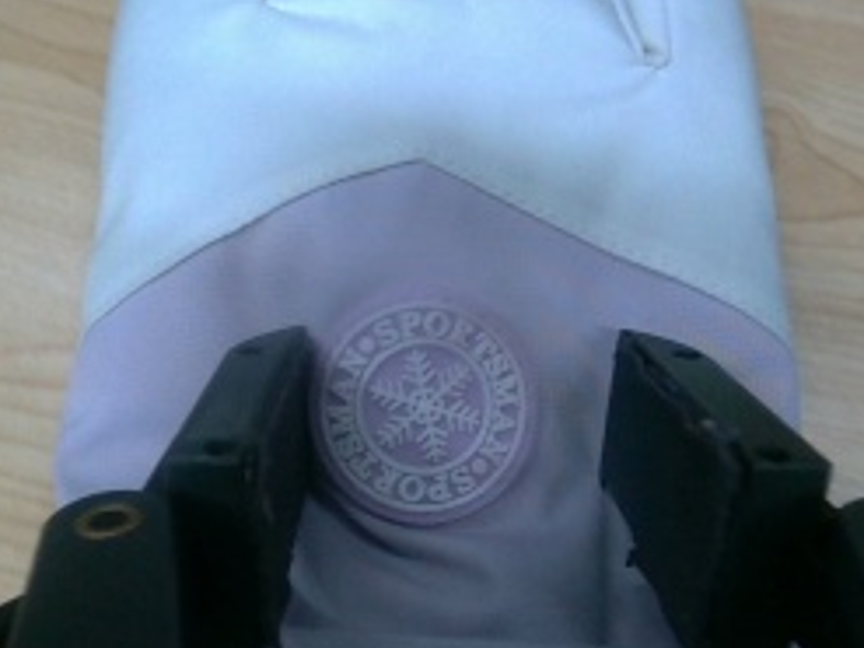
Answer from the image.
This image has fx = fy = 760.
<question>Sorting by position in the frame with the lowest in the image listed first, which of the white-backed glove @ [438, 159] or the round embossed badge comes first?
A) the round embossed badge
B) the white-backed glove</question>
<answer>A)</answer>
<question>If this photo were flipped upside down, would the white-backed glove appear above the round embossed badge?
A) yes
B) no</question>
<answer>B)</answer>
